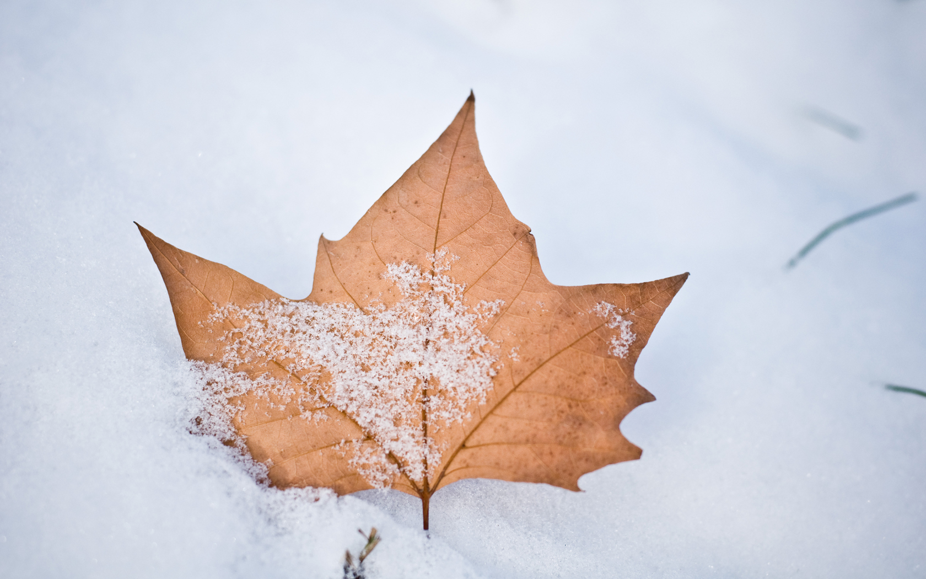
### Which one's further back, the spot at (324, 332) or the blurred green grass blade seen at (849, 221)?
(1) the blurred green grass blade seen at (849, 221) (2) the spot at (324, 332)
(1) the blurred green grass blade seen at (849, 221)

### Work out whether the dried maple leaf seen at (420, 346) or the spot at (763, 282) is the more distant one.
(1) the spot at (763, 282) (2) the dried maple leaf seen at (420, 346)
(1) the spot at (763, 282)

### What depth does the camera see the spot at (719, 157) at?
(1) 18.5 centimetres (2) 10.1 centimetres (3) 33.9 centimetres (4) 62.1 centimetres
(1) 18.5 centimetres

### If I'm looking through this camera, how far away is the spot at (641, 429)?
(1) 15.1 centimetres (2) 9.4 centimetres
(1) 15.1 centimetres

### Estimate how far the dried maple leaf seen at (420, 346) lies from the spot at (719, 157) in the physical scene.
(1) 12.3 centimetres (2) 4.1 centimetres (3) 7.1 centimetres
(1) 12.3 centimetres

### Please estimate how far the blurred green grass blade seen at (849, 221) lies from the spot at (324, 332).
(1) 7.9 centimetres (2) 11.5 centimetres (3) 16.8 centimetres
(3) 16.8 centimetres

